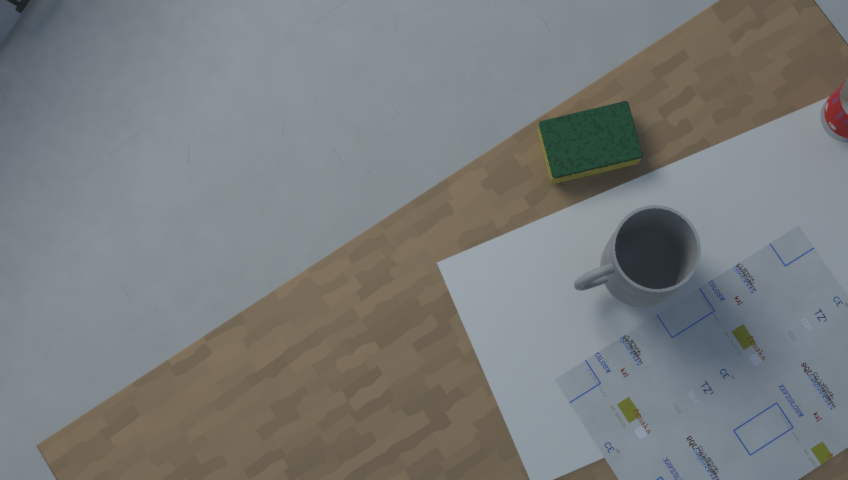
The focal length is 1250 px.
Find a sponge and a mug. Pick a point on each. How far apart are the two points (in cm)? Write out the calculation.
Sponge: pixel (589, 142), depth ≈ 127.7 cm
Mug: pixel (646, 257), depth ≈ 127.8 cm
Difference across the image ≈ 13.1 cm
Depth difference = 127.8 - 127.7 = 0.1 cm
Straight-line distance = sqrt(difference across the image^2 + depth difference^2) = sqrt(13.1^2 + 0.1^2) = 13.1 cm
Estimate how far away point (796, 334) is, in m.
1.263
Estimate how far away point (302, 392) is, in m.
1.273
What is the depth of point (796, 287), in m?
1.271
